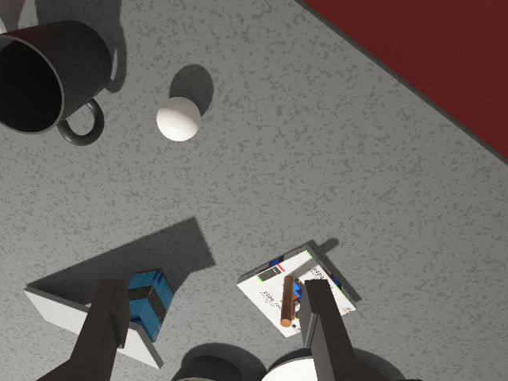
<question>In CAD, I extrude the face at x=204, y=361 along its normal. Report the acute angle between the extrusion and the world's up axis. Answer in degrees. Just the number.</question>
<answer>68</answer>
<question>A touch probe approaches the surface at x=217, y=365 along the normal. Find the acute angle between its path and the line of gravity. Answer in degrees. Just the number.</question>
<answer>70</answer>
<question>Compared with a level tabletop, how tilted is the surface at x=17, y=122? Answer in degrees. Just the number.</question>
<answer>90</answer>
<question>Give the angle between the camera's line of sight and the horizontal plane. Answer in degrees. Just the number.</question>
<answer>59</answer>
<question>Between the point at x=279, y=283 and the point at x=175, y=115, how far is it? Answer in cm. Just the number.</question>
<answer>24</answer>
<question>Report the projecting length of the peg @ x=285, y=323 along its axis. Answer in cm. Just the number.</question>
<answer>7</answer>
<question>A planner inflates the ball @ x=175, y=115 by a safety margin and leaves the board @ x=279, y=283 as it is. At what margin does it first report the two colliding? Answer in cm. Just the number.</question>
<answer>18</answer>
